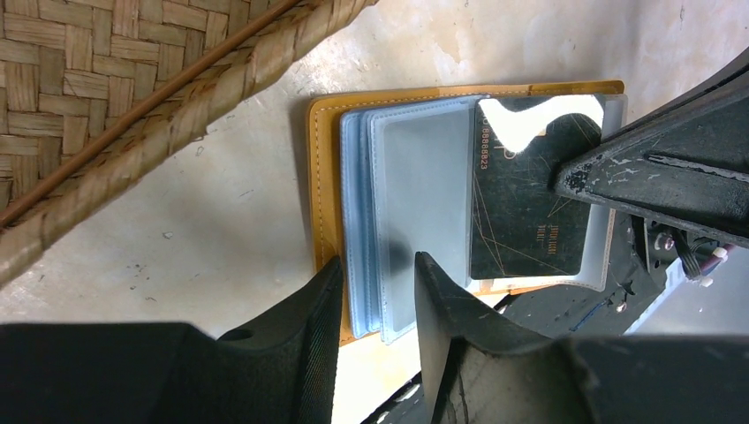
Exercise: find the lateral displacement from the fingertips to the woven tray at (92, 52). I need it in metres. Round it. 0.08 m to the left
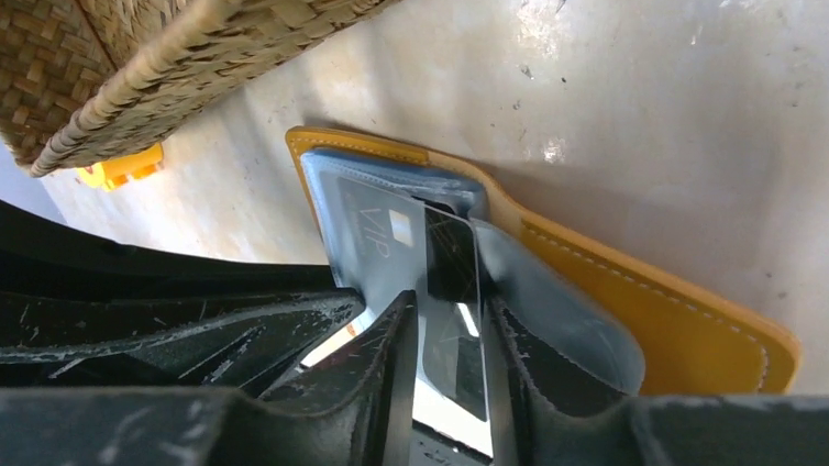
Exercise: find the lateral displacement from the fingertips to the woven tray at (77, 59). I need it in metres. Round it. 0.19 m to the left
